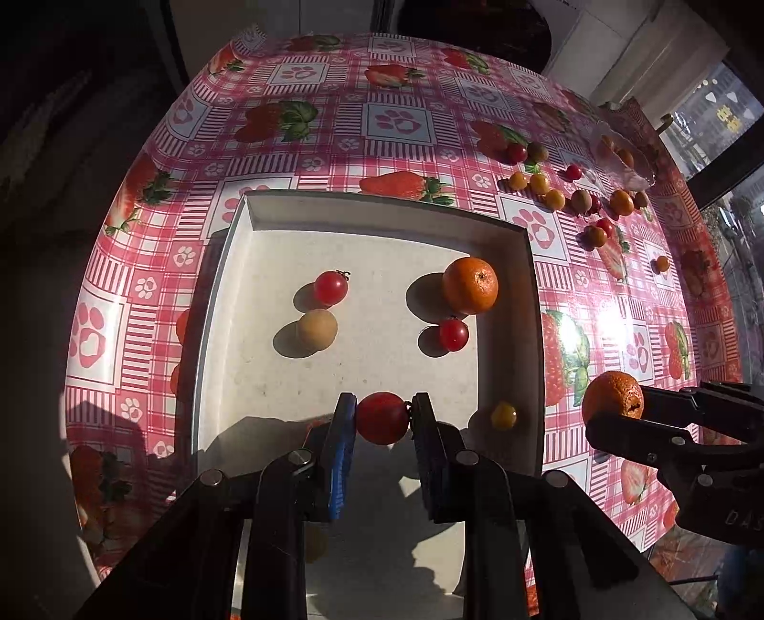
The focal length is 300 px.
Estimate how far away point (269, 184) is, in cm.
22.0
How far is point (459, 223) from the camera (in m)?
0.21
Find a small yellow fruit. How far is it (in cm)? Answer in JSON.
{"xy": [504, 416], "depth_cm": 17.5}
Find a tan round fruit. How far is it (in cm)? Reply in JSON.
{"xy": [316, 330], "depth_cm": 16.9}
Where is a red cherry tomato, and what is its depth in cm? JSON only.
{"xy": [382, 418], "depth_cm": 11.2}
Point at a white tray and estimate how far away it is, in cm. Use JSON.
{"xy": [521, 296], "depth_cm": 20.1}
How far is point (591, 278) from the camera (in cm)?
24.4
